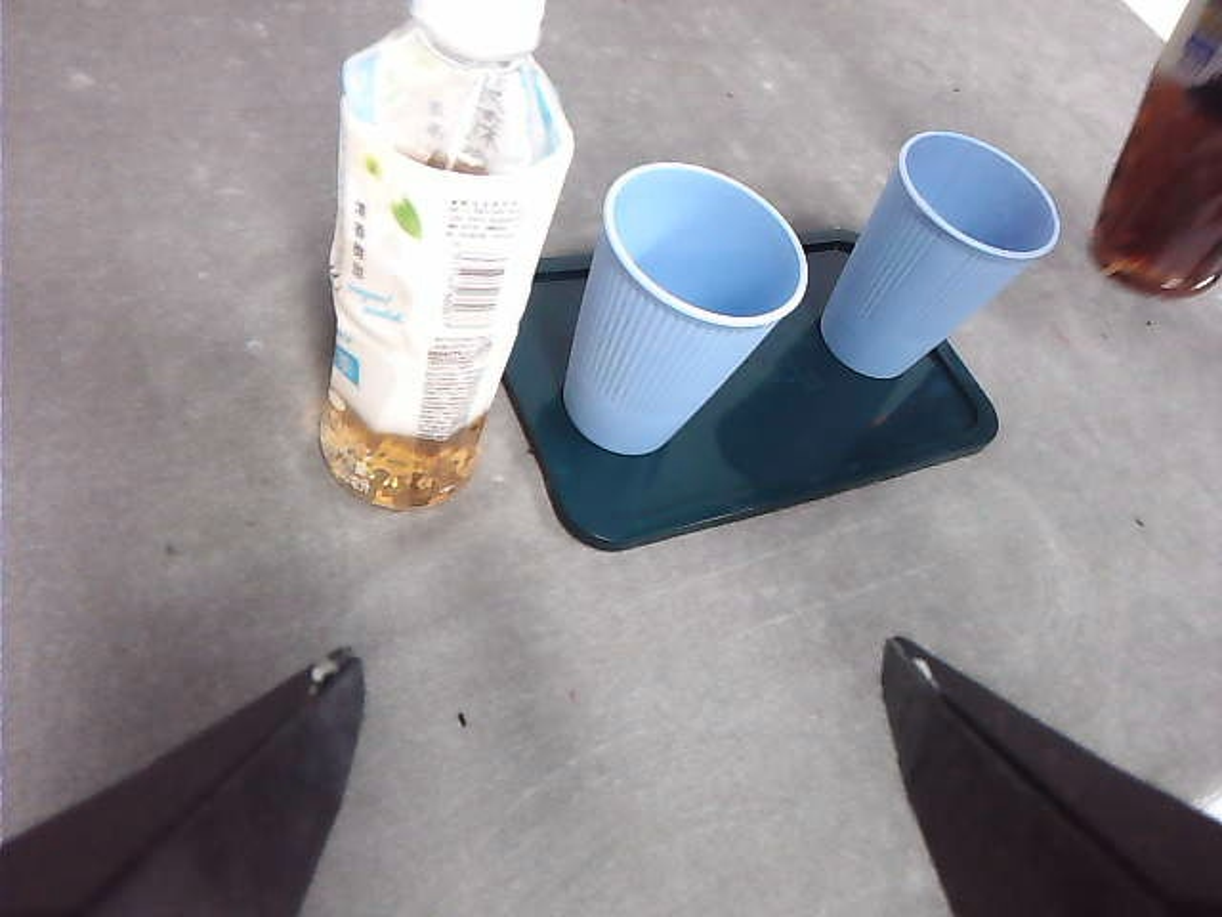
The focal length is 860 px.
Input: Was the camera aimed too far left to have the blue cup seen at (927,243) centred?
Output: Yes
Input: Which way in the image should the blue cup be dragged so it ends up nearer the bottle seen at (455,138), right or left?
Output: Left
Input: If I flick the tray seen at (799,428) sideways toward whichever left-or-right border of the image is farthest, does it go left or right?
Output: Left
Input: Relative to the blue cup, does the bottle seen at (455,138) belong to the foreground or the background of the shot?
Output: The foreground
